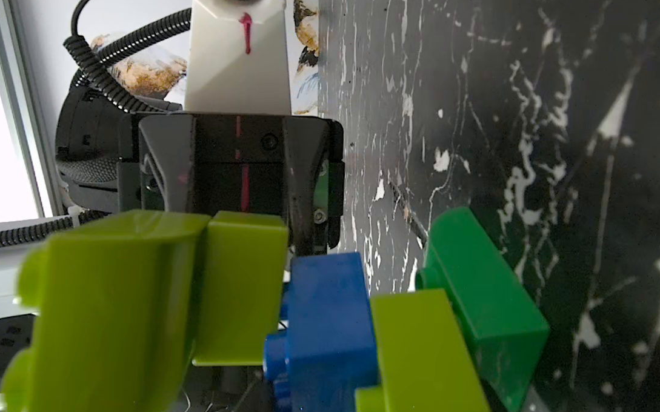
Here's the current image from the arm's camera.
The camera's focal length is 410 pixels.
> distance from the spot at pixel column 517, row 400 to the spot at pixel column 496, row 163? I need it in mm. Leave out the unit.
50
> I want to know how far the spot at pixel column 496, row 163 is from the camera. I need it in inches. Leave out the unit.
3.8
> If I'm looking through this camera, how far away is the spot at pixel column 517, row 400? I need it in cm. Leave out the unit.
9.0
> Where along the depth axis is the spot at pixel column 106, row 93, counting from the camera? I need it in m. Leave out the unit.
0.228
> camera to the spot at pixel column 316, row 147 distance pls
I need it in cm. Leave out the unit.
16.3
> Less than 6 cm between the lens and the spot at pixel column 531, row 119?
No
